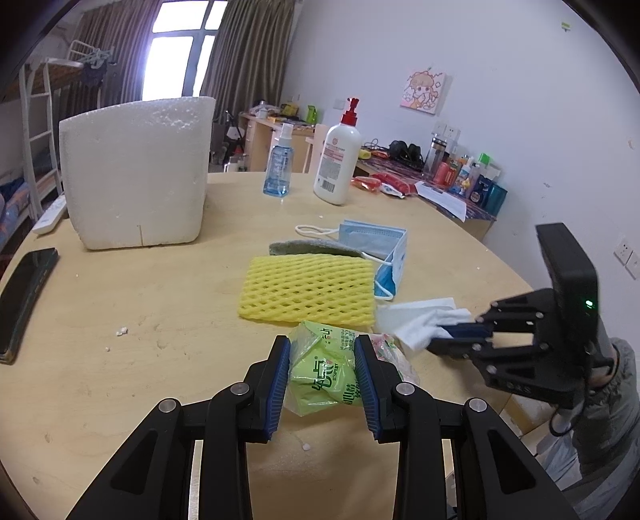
lens-to-pixel (x=493, y=241) distance: 0.986 m
more remote of pixel (x=266, y=276) and pixel (x=227, y=268): pixel (x=227, y=268)
depth reading for pixel (x=401, y=269): 0.263 m
closest between pixel (x=520, y=239) and pixel (x=261, y=182): pixel (x=261, y=182)
direct distance pixel (x=261, y=182)–pixel (x=401, y=269): 0.338 m
range to pixel (x=118, y=242): 0.208 m
Distance (pixel (x=118, y=242), pixel (x=493, y=241)): 1.332 m
